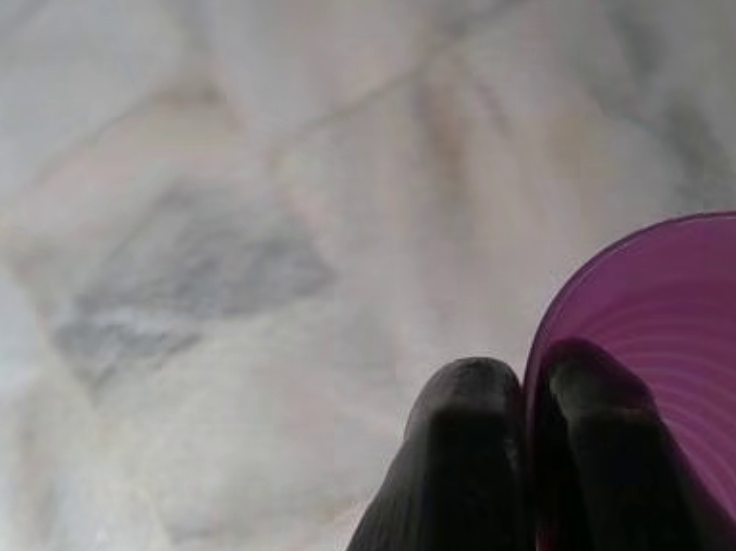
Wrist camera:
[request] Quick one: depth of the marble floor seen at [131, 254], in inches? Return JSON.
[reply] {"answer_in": 31.4}
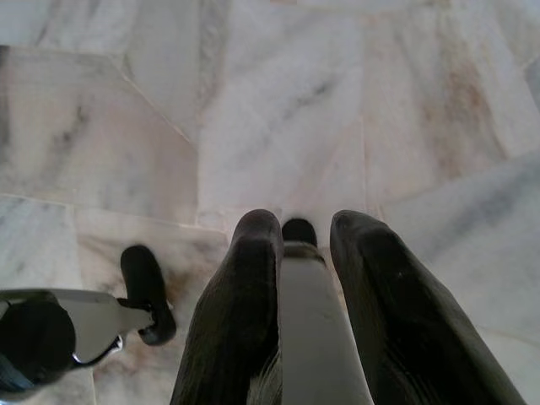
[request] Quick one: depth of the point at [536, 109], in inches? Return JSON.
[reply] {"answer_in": 24.7}
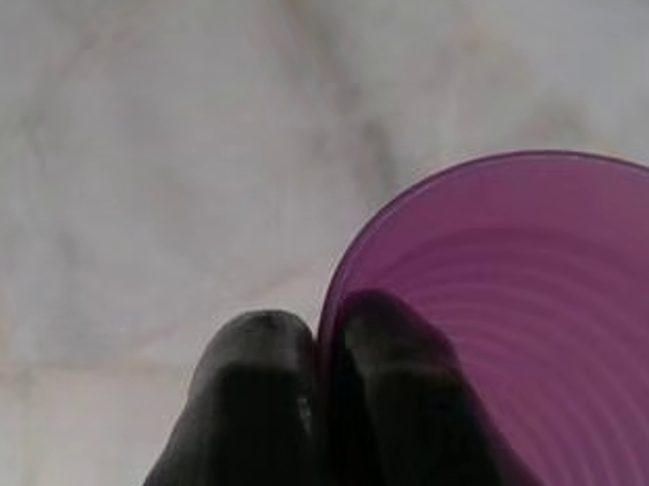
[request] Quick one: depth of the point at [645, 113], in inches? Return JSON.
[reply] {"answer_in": 30.1}
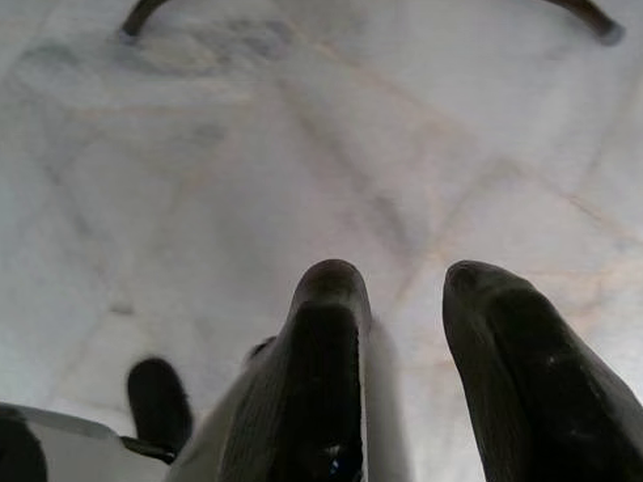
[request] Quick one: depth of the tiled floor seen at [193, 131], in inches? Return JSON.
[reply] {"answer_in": 28.5}
